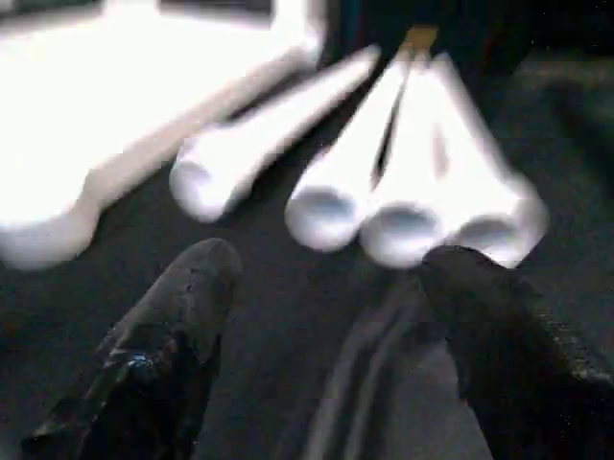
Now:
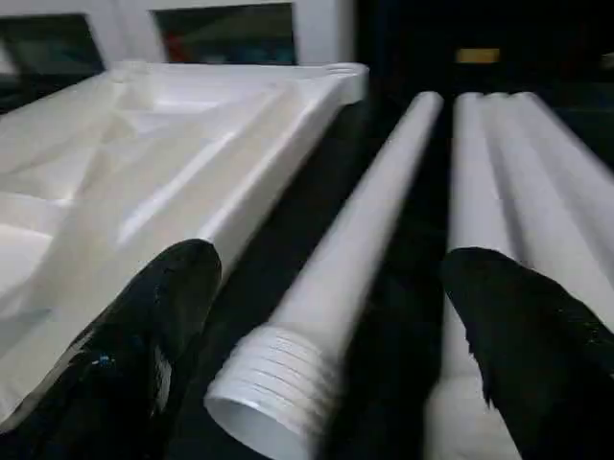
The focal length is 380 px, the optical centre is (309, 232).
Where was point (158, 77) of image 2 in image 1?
[144, 20]
